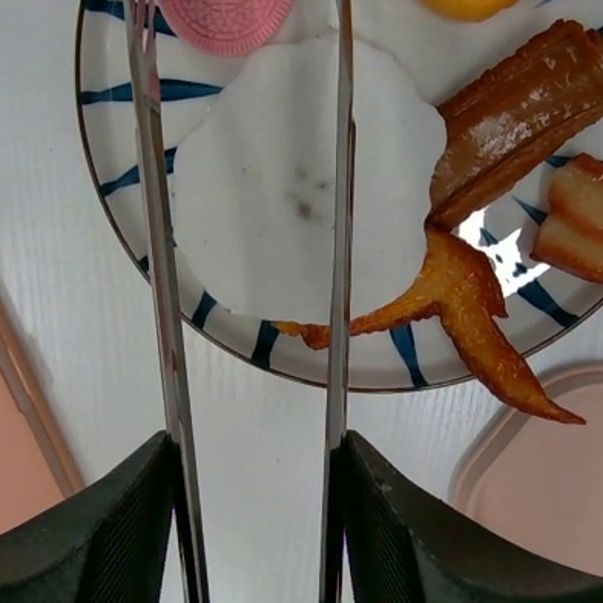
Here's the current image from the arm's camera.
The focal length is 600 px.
Query: Could you say whether the glossy brown strip seen at [531, 98] or the golden-brown wing seen at [477, 313] is closer to the end effector tips?
Result: The golden-brown wing.
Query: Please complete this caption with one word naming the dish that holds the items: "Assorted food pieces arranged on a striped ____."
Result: Plate
Query: What is the Euclidean distance from the gripper fingertips to the pink disc seen at [227, 11]?
Result: 13.8 cm.
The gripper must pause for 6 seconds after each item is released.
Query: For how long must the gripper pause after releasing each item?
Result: It must pause for 6 seconds.
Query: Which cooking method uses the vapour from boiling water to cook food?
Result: Steaming
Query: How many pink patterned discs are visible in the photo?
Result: There is one pink patterned disc.
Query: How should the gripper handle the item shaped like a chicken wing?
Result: It should grasp the thickest part gently and avoid pulling on the thin, pointed ends.
